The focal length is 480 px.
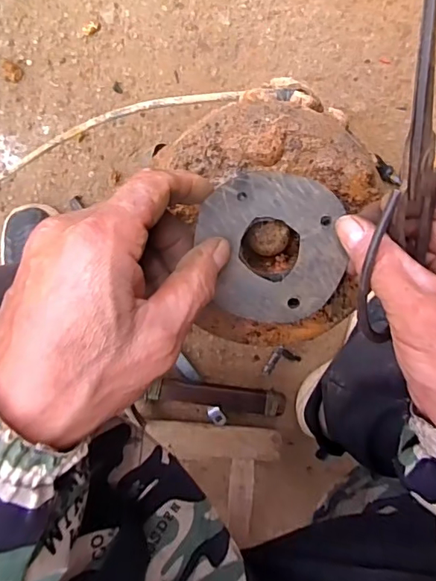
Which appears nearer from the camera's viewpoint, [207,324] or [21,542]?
[21,542]

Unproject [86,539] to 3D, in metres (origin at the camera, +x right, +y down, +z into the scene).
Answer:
(-0.095, 0.174, 0.415)

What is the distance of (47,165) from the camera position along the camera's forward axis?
67.2 centimetres

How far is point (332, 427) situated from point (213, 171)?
0.508m

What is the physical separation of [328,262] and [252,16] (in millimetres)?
475

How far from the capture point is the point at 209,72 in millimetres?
611

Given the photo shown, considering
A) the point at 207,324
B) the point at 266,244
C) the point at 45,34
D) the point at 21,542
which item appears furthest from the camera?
the point at 45,34

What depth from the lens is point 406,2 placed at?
569mm

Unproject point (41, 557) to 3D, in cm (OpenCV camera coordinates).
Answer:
(-7.2, 10.4, 23.5)

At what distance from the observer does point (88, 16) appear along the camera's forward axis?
59.0 centimetres

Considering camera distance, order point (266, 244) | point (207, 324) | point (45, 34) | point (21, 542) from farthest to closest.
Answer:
point (45, 34) → point (207, 324) → point (266, 244) → point (21, 542)

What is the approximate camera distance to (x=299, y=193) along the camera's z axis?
0.814 ft

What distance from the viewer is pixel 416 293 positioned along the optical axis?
219 mm

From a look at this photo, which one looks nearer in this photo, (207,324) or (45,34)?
(207,324)

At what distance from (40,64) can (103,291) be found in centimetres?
55.6

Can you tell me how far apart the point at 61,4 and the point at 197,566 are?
643 mm

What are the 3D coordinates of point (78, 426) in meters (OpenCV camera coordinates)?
(-0.055, 0.050, 0.214)

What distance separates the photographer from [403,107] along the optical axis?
0.624 meters

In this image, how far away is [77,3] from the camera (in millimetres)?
584

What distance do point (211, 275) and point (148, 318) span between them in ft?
0.125

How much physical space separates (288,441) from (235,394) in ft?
0.395

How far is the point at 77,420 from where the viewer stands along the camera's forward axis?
0.212 m

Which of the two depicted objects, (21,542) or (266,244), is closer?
(21,542)
